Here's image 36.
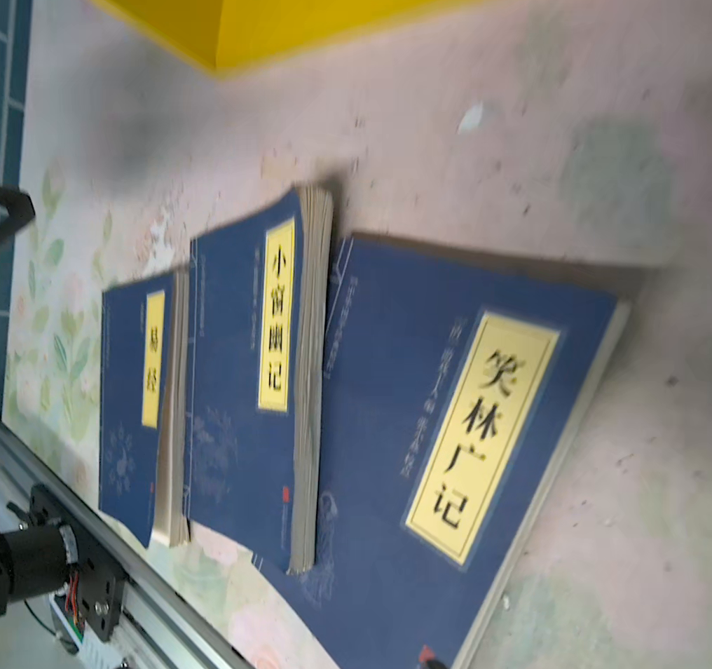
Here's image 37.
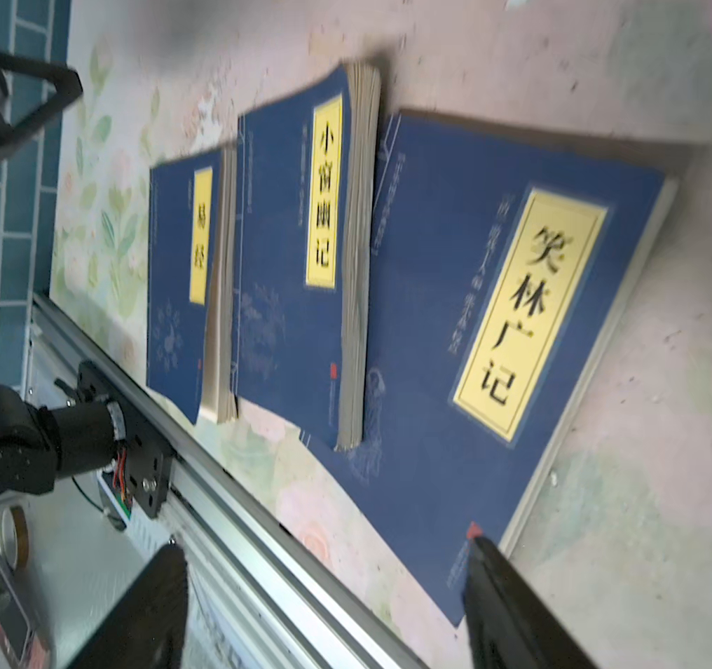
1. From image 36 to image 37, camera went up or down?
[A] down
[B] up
A
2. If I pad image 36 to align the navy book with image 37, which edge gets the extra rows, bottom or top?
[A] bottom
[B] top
A
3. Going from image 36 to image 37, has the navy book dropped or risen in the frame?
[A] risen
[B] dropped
A
